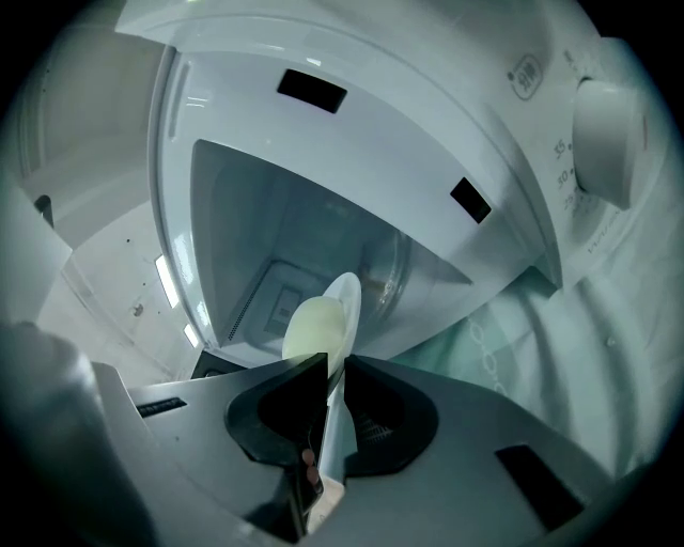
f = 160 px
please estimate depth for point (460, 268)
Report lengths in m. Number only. 0.082
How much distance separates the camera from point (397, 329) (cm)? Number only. 14.3
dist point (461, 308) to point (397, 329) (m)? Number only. 0.060
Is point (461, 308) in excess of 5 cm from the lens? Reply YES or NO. YES
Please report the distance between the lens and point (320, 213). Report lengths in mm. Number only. 336
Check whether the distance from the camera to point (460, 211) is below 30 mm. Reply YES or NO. NO
